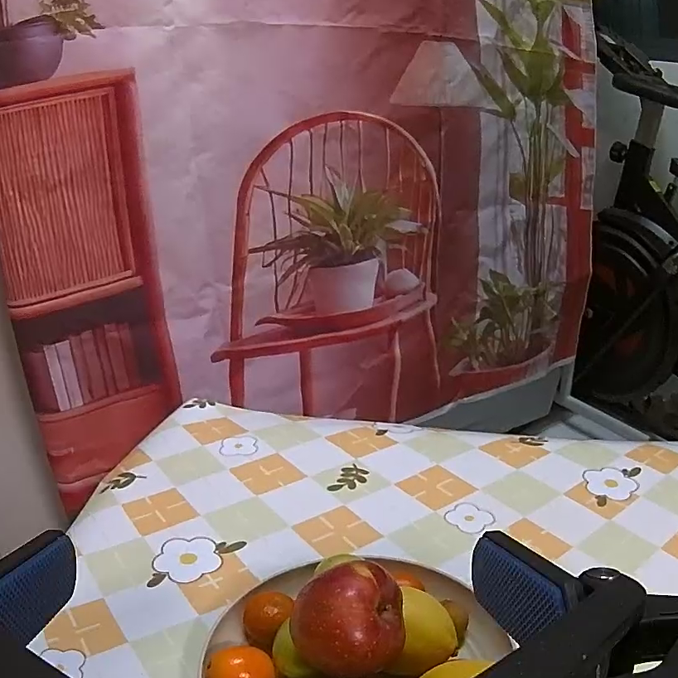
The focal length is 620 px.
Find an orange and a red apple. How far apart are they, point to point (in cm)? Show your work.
Orange: pixel (239, 674), depth ≈ 33.2 cm
Red apple: pixel (346, 622), depth ≈ 28.9 cm
Difference in the image plane ≈ 7.4 cm
Depth difference = 33.2 - 28.9 = 4.3 cm
Total distance = sqrt(difference in the image plane^2 + depth difference^2) = sqrt(7.4^2 + 4.3^2) = 8.6 cm
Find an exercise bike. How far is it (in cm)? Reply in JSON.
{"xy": [645, 334], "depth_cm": 129.7}
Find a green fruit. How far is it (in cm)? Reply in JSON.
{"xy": [428, 626], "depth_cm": 32.8}
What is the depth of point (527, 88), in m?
1.04
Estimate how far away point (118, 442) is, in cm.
89.3
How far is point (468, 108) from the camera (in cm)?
99.2
